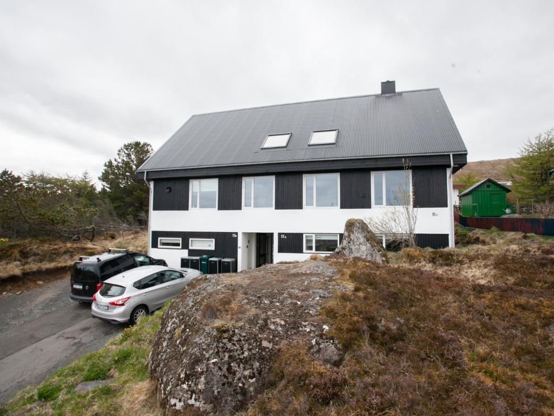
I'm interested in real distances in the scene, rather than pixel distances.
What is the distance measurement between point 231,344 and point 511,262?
6.37 meters

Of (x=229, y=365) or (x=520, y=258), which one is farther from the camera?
(x=520, y=258)

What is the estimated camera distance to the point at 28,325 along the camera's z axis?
9479mm

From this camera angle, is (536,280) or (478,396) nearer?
(478,396)

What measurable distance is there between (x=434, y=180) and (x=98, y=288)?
497 inches

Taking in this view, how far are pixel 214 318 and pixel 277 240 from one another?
8.86 metres

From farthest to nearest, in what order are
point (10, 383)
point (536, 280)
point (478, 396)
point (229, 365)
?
point (10, 383) > point (536, 280) > point (229, 365) > point (478, 396)

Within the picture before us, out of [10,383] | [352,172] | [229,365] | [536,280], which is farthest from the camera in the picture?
[352,172]

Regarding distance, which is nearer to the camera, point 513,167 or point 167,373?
point 167,373

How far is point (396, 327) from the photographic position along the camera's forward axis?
139 inches

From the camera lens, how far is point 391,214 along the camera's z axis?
10815 mm

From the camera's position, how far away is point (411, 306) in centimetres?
400

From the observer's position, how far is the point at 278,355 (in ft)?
10.7

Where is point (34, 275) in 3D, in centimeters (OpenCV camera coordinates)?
(-1136, 316, 1391)

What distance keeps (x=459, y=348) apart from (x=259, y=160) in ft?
35.9

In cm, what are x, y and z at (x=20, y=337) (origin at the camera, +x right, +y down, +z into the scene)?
(-748, 377, 866)

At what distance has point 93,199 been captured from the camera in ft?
94.5

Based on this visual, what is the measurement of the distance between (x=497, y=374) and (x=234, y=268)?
11378 mm

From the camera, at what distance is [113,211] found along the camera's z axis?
25.1 m

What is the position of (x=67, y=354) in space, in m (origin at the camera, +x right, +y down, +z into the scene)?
(-5.10, 3.57, 7.18)

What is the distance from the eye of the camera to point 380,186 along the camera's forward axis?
11388 millimetres

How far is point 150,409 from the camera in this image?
336cm

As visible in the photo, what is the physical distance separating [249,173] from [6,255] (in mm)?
12624
